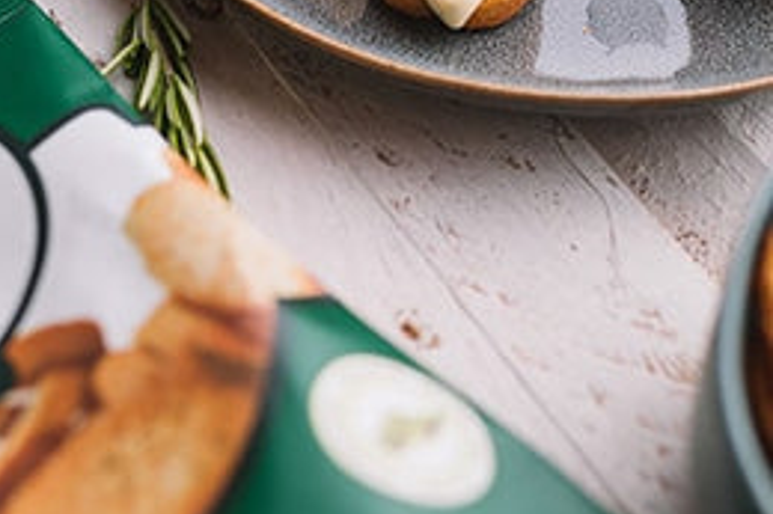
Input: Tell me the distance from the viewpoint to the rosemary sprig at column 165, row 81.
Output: Roughly 59.7 centimetres
